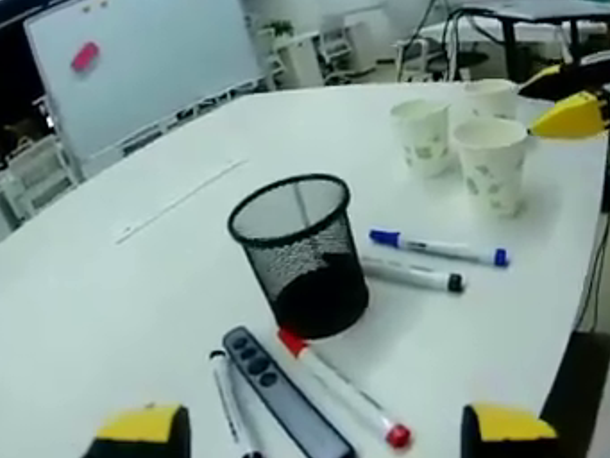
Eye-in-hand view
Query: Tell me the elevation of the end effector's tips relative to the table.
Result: roughly 10.9 cm
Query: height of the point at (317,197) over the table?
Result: roughly 8.4 cm
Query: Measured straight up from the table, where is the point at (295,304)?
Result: roughly 3.9 cm
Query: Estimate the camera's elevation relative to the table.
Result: roughly 21.4 cm
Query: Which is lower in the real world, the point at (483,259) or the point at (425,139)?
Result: the point at (483,259)
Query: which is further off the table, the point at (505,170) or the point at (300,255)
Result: the point at (300,255)
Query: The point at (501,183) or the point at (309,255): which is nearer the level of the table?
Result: the point at (501,183)
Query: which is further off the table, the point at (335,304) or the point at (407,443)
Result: the point at (335,304)
